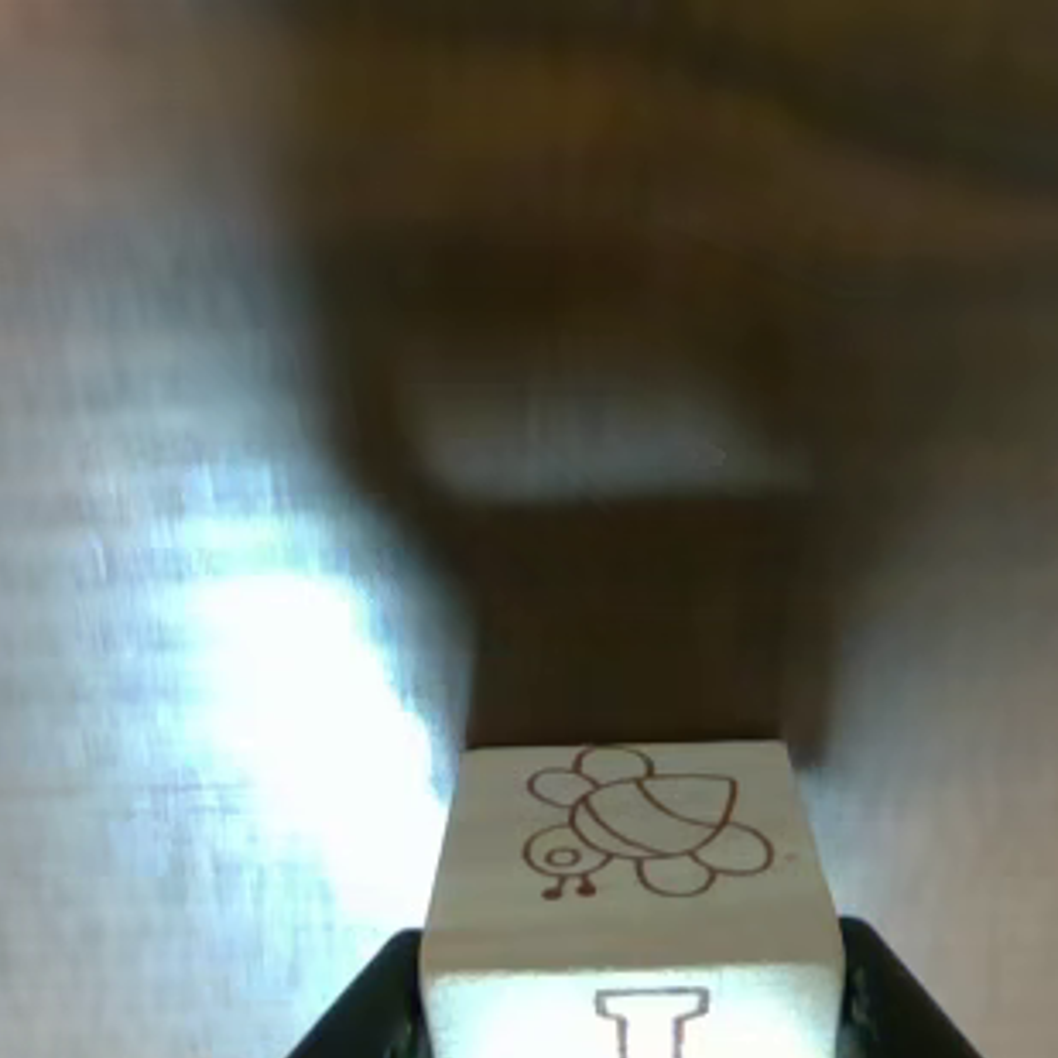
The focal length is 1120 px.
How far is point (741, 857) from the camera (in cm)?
8.7
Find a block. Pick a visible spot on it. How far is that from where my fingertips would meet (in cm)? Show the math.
Where the fingertips would meet: pixel (610, 1020), depth ≈ 9.5 cm
Block: pixel (635, 946), depth ≈ 7.8 cm
Forward = object depth - fingertip depth = 7.8 - 9.5 = -1.7 cm
Right of the fingertips ≈ 0.2 cm
Down from the fingertips ≈ -1.1 cm
Distance = sqrt(forward^2 + right^2 + down^2) = sqrt((-1.7)^2 + 0.2^2 + (-1.1)^2) = 2.0 cm
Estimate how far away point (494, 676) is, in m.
0.101
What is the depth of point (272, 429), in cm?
8.9
